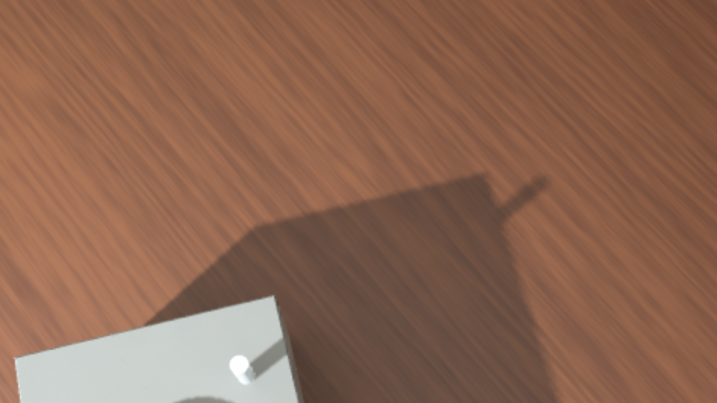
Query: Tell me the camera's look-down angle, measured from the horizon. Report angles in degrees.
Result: 69°
